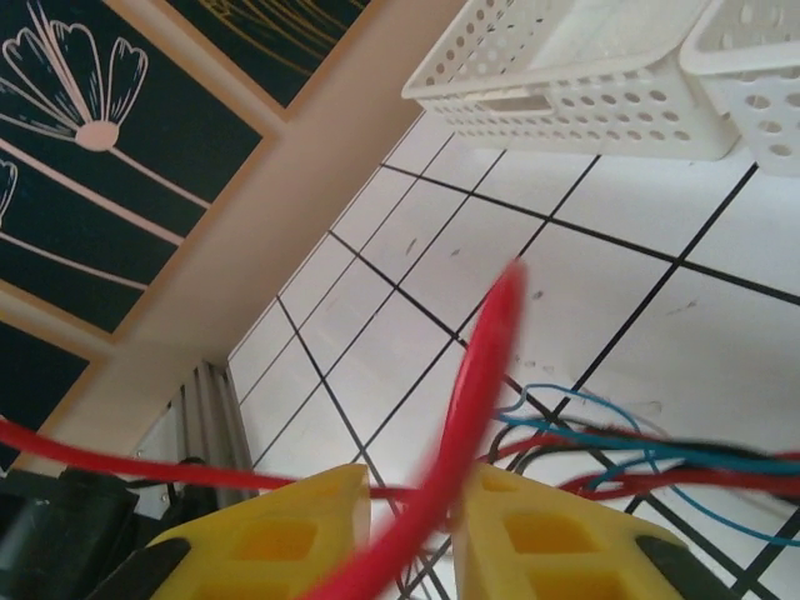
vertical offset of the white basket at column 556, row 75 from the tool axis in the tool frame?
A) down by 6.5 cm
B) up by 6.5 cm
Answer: B
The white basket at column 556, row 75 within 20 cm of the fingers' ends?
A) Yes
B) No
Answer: B
